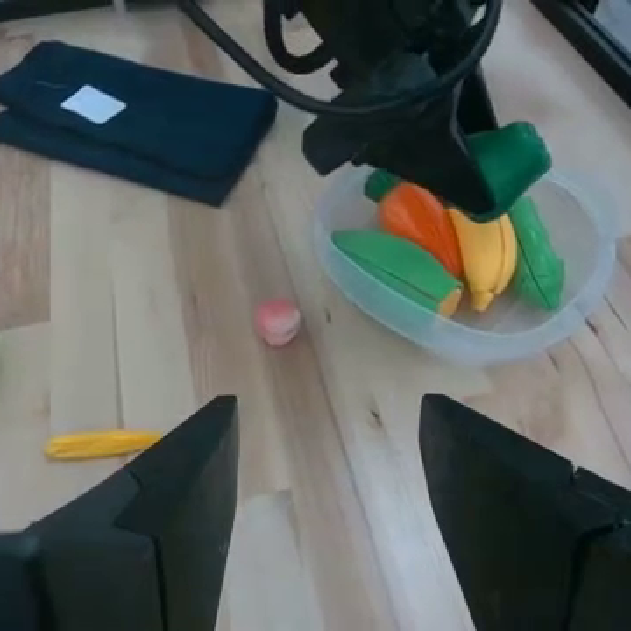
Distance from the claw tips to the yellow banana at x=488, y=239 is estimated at 281 mm.
